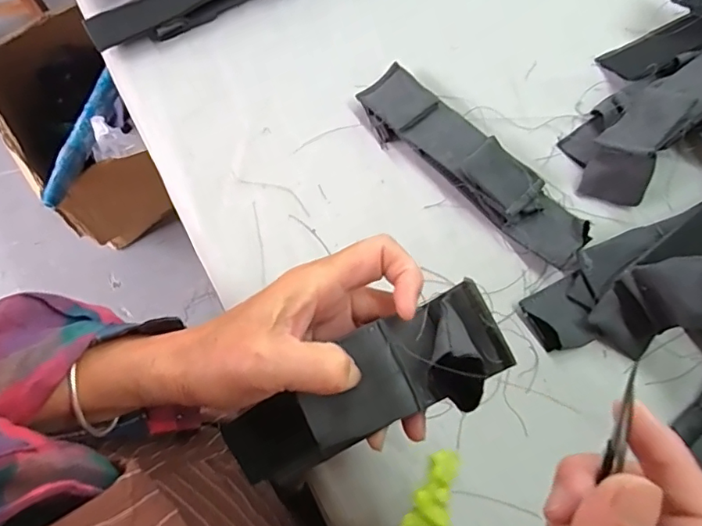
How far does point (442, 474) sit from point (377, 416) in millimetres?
40

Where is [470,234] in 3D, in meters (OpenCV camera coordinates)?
(0.086, -0.020, 0.378)

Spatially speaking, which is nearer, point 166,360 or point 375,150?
point 166,360

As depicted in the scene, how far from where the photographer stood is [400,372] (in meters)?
0.246

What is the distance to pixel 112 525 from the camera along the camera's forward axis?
0.177 meters

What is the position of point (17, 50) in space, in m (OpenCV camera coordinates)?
(-0.715, -0.456, 1.123)

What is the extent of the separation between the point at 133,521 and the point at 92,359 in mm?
91

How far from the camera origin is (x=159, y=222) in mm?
1171

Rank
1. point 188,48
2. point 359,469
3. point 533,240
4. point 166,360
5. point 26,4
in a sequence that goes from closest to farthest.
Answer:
point 166,360 < point 359,469 < point 533,240 < point 188,48 < point 26,4

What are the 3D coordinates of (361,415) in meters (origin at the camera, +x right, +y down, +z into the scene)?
(0.005, 0.072, 0.246)

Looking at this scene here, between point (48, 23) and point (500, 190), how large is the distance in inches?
44.71

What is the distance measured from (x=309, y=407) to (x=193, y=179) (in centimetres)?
22.0

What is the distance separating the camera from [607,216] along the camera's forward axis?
376mm

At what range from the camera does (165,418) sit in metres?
0.361

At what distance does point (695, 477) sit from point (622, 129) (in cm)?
27.2

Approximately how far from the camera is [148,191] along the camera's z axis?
103.7 centimetres

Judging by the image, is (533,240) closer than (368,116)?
Yes

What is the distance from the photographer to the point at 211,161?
1.309 feet

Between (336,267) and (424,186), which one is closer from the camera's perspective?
(336,267)

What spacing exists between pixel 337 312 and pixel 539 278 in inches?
6.78

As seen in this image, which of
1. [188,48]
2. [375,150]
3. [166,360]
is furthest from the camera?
[188,48]

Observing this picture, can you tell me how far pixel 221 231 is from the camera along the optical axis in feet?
1.273

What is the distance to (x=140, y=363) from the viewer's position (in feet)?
0.803
